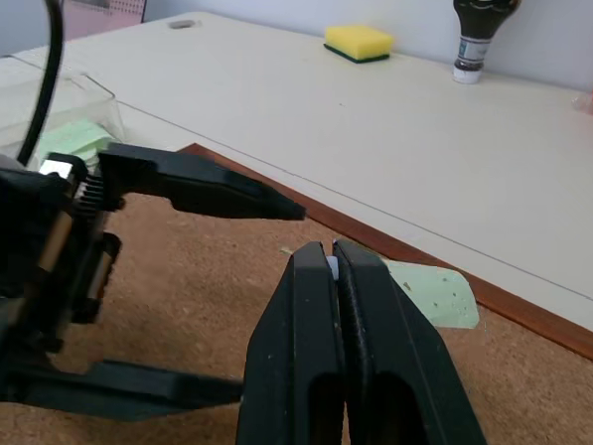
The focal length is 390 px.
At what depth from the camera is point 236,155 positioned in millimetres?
362

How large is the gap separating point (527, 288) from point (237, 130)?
290mm

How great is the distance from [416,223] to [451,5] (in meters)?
0.41

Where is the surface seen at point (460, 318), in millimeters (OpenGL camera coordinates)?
(58, -34, -139)

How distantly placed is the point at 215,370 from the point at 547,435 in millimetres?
147

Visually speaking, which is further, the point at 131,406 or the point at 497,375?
the point at 497,375

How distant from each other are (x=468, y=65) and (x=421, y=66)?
85 mm

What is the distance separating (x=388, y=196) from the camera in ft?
1.04

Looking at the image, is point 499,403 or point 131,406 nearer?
point 131,406

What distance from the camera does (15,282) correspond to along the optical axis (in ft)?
0.36

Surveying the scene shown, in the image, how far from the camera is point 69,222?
0.429 ft

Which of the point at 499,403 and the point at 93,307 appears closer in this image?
the point at 93,307

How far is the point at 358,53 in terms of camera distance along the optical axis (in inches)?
22.03

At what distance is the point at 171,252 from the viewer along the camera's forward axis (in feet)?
0.81

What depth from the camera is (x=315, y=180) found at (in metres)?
0.33

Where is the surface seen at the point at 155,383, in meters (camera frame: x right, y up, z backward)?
(-0.043, -0.049, -0.118)

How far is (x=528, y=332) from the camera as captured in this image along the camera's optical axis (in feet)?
0.68
